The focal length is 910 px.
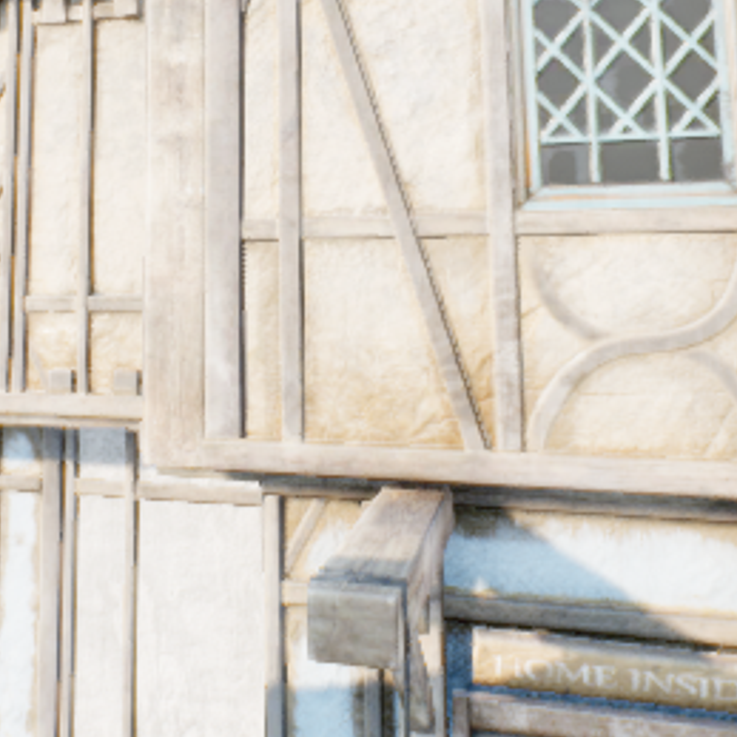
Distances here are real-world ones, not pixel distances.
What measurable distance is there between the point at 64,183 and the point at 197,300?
190 centimetres

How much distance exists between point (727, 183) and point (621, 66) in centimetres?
60

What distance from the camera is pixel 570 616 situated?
407 centimetres

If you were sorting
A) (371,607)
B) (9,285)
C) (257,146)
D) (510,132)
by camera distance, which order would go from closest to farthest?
(371,607) < (510,132) < (257,146) < (9,285)

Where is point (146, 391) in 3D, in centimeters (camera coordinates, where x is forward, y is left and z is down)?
(414, 101, 7)

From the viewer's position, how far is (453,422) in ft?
12.8

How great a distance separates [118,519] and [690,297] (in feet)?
13.1

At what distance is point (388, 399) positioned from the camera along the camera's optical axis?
3.94 m

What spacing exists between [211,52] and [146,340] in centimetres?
134

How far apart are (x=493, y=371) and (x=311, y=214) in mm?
994

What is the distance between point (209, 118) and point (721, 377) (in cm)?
233

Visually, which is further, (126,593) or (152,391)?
(126,593)

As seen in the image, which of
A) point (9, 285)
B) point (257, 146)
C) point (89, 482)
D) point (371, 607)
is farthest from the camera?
point (89, 482)

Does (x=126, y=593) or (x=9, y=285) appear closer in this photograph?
(x=9, y=285)

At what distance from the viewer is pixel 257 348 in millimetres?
4026

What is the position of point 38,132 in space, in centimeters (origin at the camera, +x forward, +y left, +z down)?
(536, 207, -147)

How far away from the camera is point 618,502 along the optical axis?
392cm

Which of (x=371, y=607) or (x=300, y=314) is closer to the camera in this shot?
(x=371, y=607)

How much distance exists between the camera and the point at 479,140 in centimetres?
375

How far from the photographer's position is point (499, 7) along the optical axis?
3626mm

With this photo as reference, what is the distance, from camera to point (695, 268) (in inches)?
144

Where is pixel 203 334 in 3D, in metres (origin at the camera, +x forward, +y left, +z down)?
(4.07, 0.74, -0.18)

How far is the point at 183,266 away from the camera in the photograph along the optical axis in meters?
4.05
